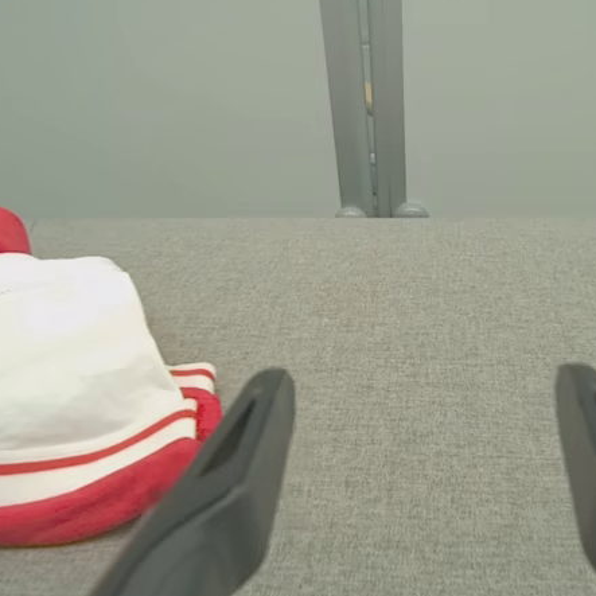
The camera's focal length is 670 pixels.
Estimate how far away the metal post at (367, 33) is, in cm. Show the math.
True size: about 7.7 cm
Endpoints: (323, 37), (402, 31)
Size in the image = sqrt((402 - 323)^2 + (37 - 31)^2) = 79 px
Distance from the camera = focal length * true size / size in the image = 670 * 7.7 / 79 = 65.3 cm
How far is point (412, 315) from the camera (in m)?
0.31
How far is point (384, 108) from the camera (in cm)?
68.8
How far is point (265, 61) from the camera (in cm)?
66.0
